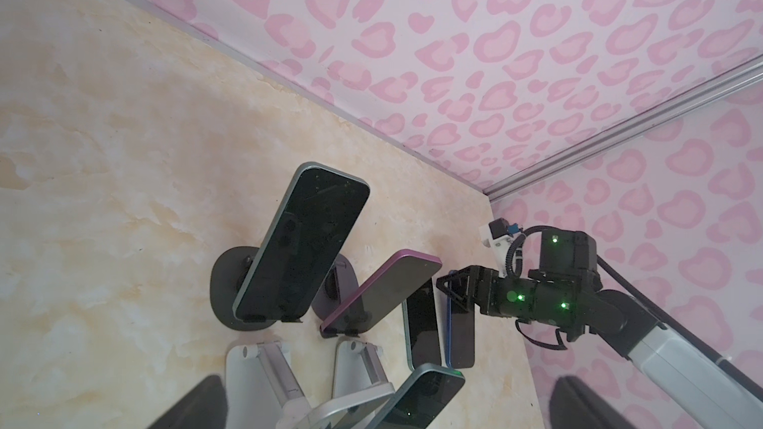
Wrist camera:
Question: which side of the image does the silver stands near 262,403 need to move toward to line up with the gripper?
Answer: Right.

Question: Does forward motion of 30 cm put the gripper's fingertips on the far side of the point level with the silver stands near 262,403?
Answer: Yes.

Question: Assuming the silver stands near 262,403 stays put, should the tall phone near 301,243 be carried down or up in the picture to reach it?
Answer: Down.

Question: Does shifting the tall phone near 301,243 leftward increase its distance from the gripper?
Answer: Yes.

